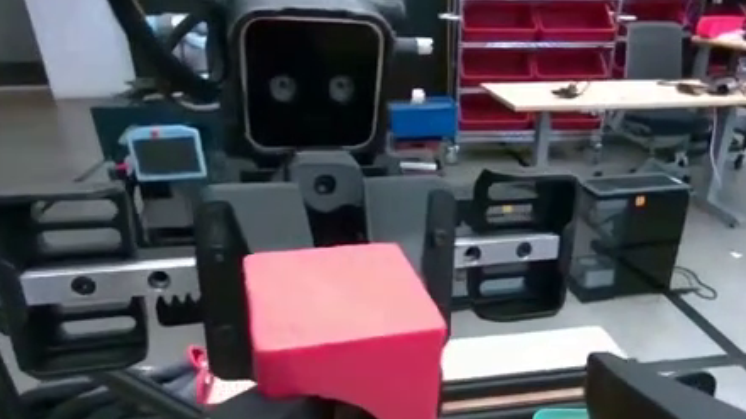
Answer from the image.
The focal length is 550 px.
**Do we move right or left to line up with the smooth red block seen at [348, 326]? Answer in a sentence.**
The lateral correction needed for the smooth red block seen at [348, 326] is to the left.

**For the gripper to line up with the smooth red block seen at [348, 326], what vertical move in the gripper's own frame is needed? No need to be exact. Answer in a sentence.**
In the wrist view, the vertical jog that puts the tool tip in line with the smooth red block seen at [348, 326] is 2 centimeters up.

**Report the depth value at the smooth red block seen at [348, 326]. No need to be exact. Answer in a sentence.**
The smooth red block seen at [348, 326] appears at a camera distance of 8 centimeters.

